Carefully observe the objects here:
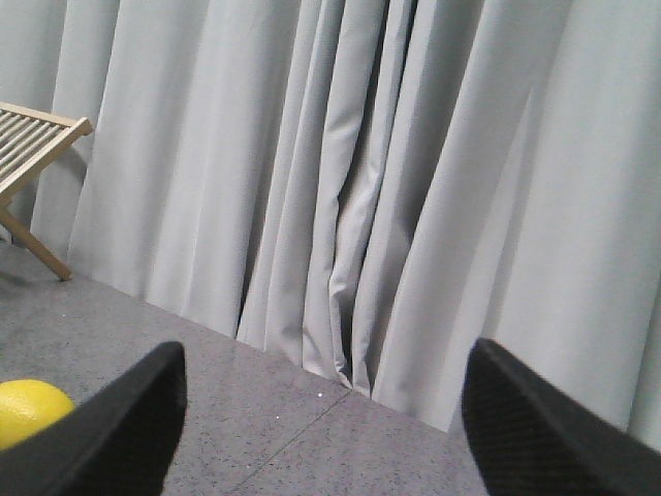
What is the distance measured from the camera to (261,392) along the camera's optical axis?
642mm

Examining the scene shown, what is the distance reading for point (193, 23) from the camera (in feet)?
2.640

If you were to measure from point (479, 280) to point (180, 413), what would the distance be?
0.577m

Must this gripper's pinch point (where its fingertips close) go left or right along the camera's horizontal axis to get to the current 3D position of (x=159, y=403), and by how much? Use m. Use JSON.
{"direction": "left", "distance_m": 0.034}

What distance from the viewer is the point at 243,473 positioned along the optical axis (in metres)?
0.484

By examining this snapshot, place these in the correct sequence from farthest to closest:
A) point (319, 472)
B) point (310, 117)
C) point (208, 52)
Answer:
1. point (208, 52)
2. point (310, 117)
3. point (319, 472)

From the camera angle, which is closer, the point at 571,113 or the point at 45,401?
the point at 45,401

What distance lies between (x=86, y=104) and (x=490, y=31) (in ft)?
2.210

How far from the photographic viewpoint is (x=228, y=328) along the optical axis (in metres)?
0.788

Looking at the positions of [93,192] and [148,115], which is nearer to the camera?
[148,115]

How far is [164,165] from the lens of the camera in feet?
2.789

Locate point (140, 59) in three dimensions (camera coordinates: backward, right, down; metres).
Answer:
(-0.812, -0.308, -0.283)

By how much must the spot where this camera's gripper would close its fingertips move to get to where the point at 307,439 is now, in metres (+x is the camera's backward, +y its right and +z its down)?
(-0.444, -0.030, 0.192)

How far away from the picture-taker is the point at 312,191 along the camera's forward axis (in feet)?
2.321

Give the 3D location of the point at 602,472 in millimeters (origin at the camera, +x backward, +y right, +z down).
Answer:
(-67, 35, 31)

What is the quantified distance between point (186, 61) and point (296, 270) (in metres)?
0.390

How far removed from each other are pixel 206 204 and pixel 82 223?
0.893 feet

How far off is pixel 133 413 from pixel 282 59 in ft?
2.390

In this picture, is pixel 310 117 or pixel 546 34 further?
pixel 310 117

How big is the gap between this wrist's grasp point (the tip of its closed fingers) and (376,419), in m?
0.557

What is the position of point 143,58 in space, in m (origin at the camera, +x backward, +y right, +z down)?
(-0.811, -0.304, -0.284)

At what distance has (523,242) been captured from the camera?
62.5 centimetres

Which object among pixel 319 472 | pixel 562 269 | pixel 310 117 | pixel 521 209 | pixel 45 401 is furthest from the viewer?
pixel 310 117

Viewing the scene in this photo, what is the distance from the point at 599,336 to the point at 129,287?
0.716 meters

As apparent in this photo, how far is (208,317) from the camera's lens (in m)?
0.803

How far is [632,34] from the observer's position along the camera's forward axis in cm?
54.4

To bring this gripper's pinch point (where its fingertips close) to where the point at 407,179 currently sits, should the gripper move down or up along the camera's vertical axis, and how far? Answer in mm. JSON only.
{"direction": "up", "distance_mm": 104}
